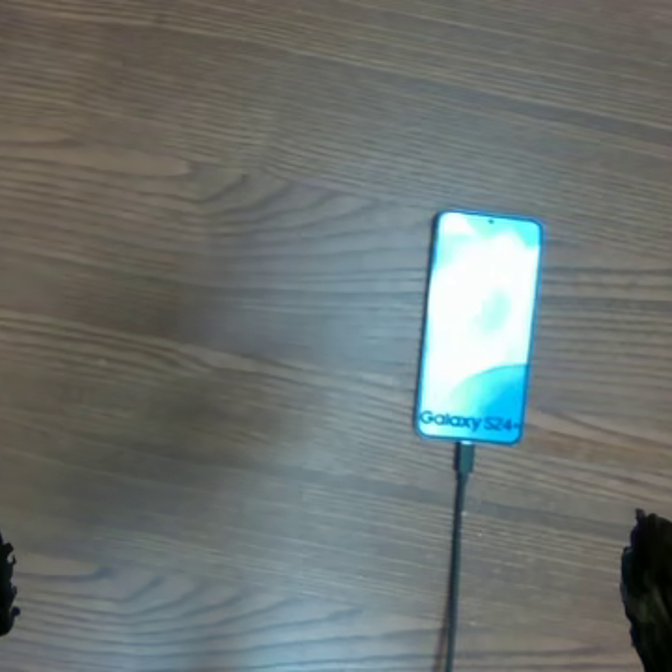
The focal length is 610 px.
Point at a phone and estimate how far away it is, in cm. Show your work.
Pixel: (482, 277)
Endpoints: (467, 439), (489, 215)
Span in the image = sqrt((489 - 467)^2 + (439 - 215)^2) = 225 px
Physical span ≈ 15.5 cm
Distance = focal length * physical span / span in the image = 610 * 15.5 / 225 = 42.0 cm
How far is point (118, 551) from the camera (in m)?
0.42
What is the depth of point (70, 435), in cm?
41.2
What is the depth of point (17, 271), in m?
0.41
